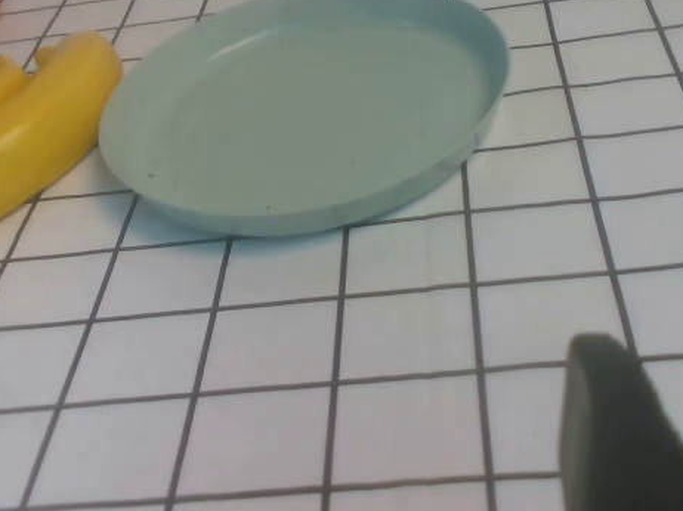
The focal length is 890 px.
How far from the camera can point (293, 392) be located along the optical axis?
30.9 cm

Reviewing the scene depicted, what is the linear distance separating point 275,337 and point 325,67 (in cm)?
18.5

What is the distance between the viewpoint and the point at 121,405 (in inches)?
12.58

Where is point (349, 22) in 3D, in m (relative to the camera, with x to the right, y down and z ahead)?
(0.004, -0.127, 0.488)

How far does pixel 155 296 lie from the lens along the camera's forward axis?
1.182 feet

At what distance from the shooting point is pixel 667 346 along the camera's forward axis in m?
0.29

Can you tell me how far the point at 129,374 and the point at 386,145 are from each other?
151mm

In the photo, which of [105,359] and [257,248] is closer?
[105,359]

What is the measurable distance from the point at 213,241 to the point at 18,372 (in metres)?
0.09

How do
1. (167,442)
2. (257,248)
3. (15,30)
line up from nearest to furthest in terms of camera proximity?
1. (167,442)
2. (257,248)
3. (15,30)

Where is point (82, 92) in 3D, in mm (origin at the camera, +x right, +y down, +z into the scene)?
(-124, -78, 434)

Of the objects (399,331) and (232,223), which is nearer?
(399,331)

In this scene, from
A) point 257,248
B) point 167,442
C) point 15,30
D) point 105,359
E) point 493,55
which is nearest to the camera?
point 167,442

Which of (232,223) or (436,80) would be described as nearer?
(232,223)

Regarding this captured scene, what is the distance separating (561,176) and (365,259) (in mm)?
89

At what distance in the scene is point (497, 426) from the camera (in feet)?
0.92

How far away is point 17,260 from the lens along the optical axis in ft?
1.29

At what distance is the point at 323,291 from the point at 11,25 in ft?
1.17

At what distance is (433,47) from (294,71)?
73 mm

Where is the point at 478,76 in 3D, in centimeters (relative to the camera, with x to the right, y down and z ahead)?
(6.5, -8.6, 42.4)

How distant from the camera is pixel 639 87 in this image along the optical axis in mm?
403

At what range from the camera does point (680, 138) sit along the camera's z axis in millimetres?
370

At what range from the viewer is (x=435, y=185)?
37.5 centimetres
